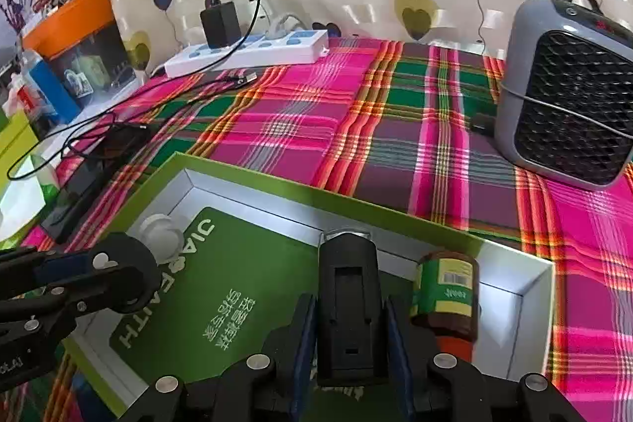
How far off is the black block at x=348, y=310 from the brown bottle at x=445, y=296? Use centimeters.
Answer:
About 4.0 cm, straight-line.
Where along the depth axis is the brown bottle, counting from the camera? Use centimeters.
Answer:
11.7 cm.
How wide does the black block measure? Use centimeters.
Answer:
I'd put it at 2.5 cm.
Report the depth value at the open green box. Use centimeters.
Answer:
Somewhere near 13.2 cm.
